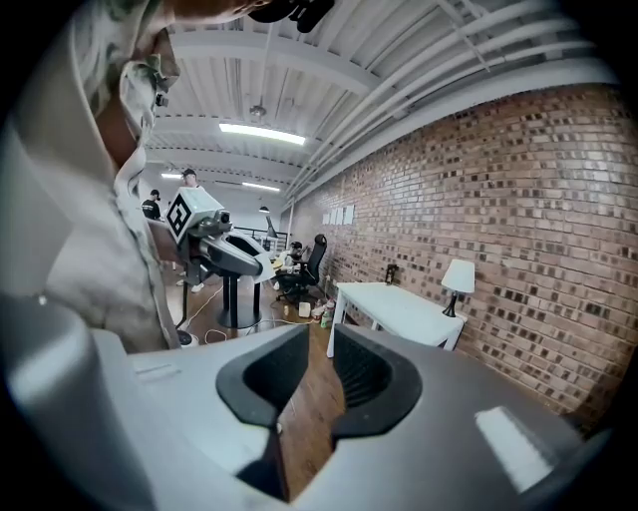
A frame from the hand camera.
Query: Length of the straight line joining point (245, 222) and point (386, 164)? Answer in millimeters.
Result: 4609 mm.
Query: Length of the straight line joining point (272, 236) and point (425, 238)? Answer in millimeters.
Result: 1549 mm.
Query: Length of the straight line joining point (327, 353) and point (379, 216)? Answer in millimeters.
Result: 1527 mm.
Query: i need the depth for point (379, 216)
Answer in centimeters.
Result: 161.1 cm.
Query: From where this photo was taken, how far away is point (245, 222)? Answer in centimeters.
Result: 472.3 cm.
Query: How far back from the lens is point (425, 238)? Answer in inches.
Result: 42.5 in.
